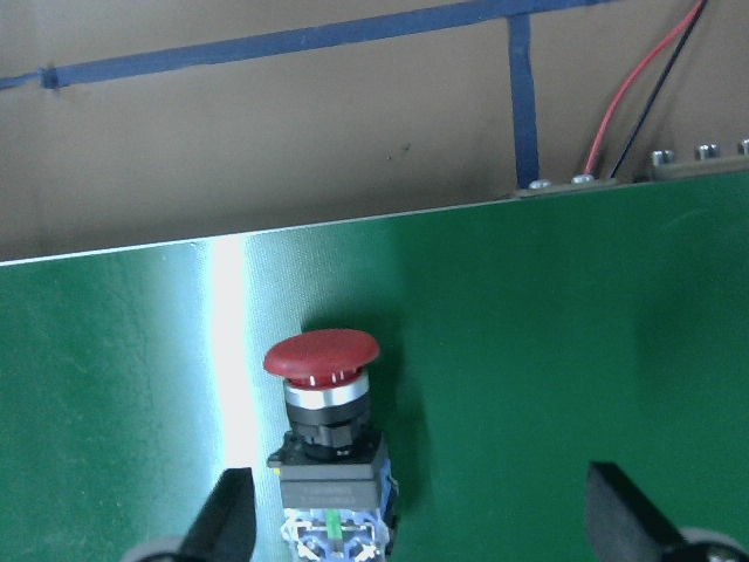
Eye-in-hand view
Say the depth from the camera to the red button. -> 180 millimetres.
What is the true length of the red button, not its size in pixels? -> 37 millimetres.
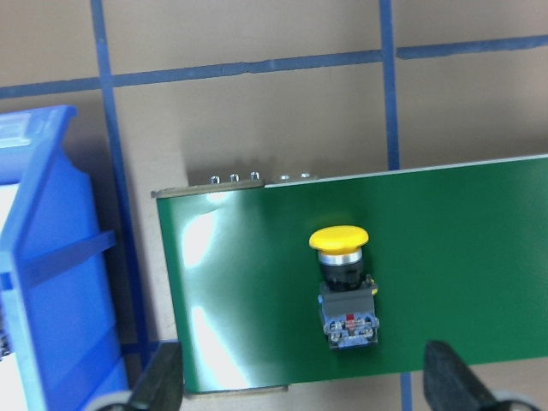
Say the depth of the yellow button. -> 272 millimetres.
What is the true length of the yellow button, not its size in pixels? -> 40 millimetres.
